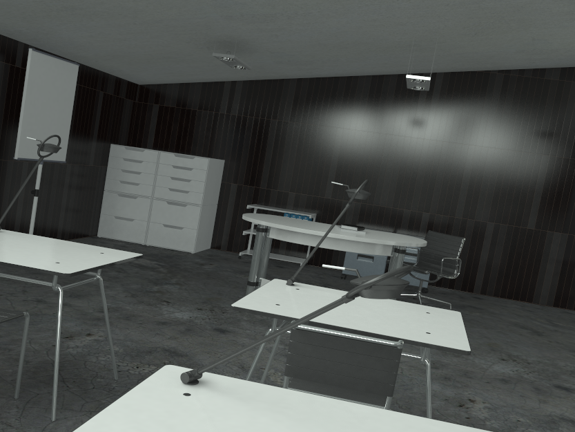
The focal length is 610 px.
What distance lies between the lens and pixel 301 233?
4.87 m

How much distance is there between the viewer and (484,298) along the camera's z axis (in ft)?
23.4

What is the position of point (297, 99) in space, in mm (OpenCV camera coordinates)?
(131, -1460, 7694)

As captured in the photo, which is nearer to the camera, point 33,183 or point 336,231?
point 336,231

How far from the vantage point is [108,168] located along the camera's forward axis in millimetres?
7607

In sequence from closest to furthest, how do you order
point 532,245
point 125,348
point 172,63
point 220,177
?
point 125,348 < point 172,63 < point 532,245 < point 220,177

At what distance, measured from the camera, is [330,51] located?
6175 mm

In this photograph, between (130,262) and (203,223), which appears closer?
(130,262)

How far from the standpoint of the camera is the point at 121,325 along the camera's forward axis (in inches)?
163

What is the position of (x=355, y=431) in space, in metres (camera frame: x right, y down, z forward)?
(0.15, 0.48, 1.35)

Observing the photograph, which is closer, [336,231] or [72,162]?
[336,231]

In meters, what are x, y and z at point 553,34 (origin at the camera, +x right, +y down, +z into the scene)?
(2.42, -1.65, 5.51)

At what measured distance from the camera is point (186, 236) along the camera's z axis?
7.45 meters

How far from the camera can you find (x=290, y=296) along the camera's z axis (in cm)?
264

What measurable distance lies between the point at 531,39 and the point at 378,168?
2417 mm

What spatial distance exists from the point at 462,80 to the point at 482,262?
2192 millimetres

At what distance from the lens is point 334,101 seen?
760 centimetres

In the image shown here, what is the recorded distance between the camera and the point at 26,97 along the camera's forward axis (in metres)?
5.35

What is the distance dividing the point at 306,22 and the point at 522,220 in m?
3.75

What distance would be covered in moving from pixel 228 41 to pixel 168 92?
2516 mm

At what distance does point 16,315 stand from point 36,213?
407 centimetres

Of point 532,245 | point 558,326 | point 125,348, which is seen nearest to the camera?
point 125,348

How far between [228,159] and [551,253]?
4116 mm
